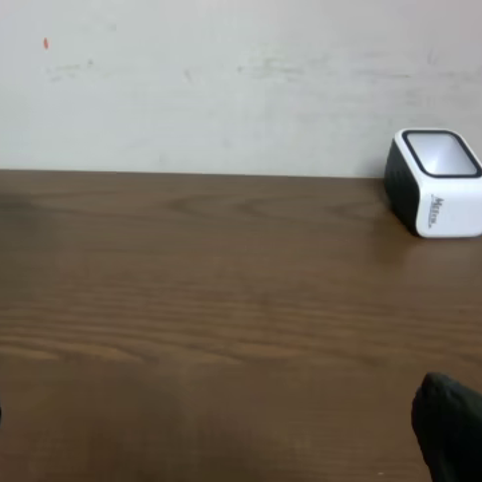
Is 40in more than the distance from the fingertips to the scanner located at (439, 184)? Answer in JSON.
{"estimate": true}

